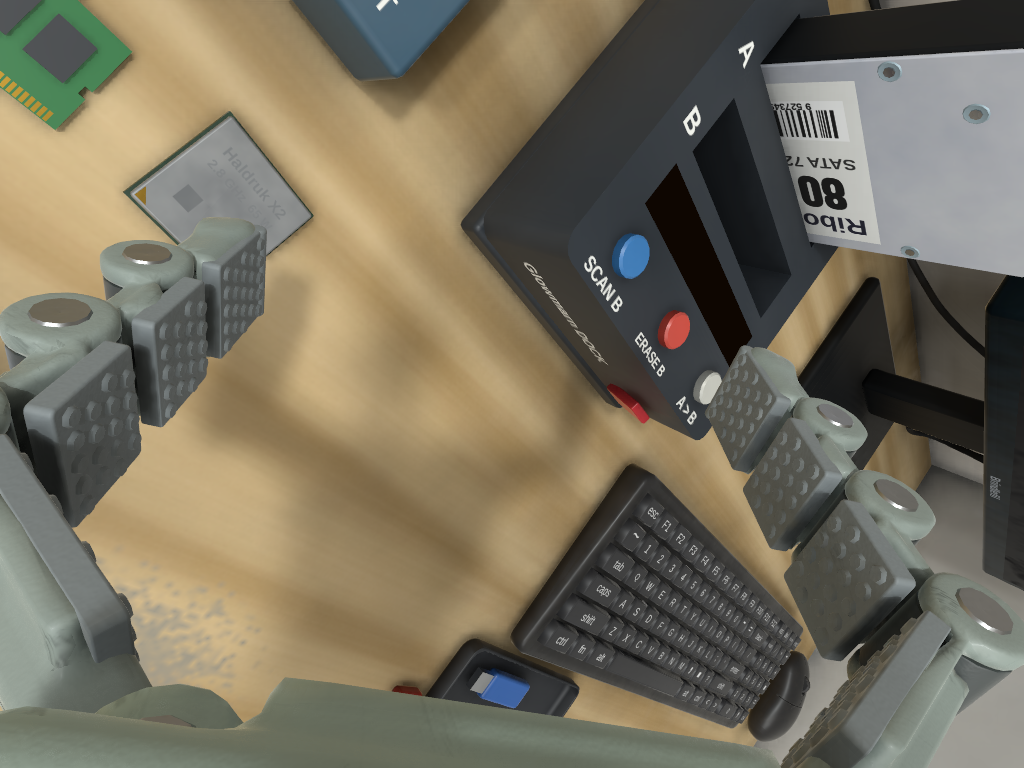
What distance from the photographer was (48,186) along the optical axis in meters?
0.17

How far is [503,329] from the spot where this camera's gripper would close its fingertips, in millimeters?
134

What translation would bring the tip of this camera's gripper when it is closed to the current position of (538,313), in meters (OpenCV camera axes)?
(0.014, -0.018, 0.127)

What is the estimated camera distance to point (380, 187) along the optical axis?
224 mm

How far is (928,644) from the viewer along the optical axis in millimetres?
82

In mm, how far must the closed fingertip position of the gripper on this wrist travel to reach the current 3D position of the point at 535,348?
151

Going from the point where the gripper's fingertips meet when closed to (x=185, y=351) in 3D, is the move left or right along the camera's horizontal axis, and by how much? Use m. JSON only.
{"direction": "left", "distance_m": 0.058}

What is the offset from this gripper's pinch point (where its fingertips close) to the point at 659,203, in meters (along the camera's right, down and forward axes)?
(0.056, -0.053, 0.072)

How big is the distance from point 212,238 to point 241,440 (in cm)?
12.1

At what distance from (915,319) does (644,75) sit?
20.44 inches

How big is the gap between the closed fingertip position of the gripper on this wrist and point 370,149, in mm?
110

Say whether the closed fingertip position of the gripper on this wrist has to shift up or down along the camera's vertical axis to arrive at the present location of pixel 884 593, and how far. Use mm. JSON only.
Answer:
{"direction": "down", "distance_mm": 47}

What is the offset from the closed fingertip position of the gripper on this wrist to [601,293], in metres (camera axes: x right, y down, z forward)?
(0.034, -0.019, 0.070)

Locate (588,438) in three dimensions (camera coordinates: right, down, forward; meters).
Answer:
(0.045, 0.032, 0.349)

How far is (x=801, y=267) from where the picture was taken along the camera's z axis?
300mm

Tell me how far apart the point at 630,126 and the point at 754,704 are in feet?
2.11

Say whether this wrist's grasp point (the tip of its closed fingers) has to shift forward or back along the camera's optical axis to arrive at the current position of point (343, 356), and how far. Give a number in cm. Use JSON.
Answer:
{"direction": "forward", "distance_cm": 8.9}

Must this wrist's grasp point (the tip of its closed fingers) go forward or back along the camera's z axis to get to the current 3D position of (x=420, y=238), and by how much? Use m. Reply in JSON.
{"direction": "forward", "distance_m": 0.092}

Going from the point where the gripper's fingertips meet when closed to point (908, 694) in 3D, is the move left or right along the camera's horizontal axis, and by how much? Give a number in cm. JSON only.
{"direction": "right", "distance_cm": 5.1}

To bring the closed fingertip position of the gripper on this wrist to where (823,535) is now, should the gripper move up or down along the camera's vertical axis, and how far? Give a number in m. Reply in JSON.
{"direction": "down", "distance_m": 0.041}
